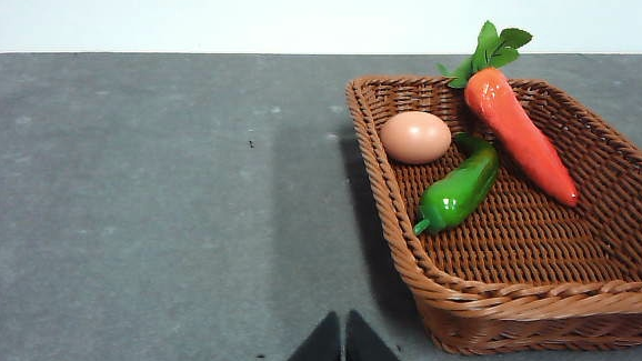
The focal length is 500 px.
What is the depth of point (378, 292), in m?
0.31
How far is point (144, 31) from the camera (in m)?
0.65
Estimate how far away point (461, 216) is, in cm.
32.9
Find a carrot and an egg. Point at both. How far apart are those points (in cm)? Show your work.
Carrot: pixel (518, 132), depth ~ 40.2 cm
Egg: pixel (415, 137), depth ~ 40.5 cm
Difference across the image ~ 8.1 cm
Depth difference = 40.5 - 40.2 = 0.3 cm
Straight-line distance = sqrt(difference across the image**2 + depth difference**2) = sqrt(8.1**2 + 0.3**2) = 8.1 cm
